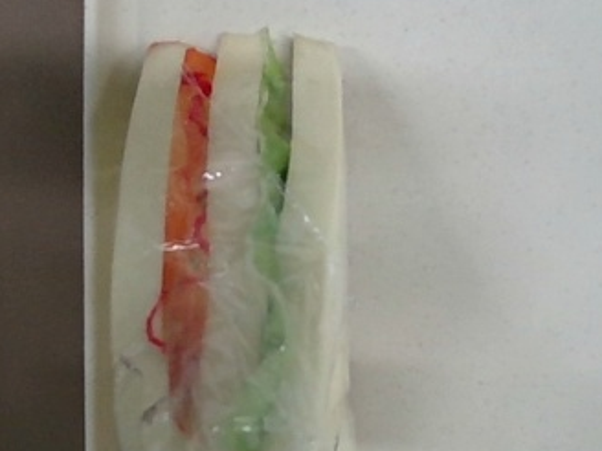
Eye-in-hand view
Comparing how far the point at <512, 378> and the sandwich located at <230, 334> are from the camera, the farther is the point at <512, 378>.
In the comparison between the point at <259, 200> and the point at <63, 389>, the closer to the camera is the point at <259, 200>.
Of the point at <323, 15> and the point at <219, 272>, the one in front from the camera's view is the point at <219, 272>.
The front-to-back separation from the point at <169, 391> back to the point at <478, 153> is 7.5 cm.
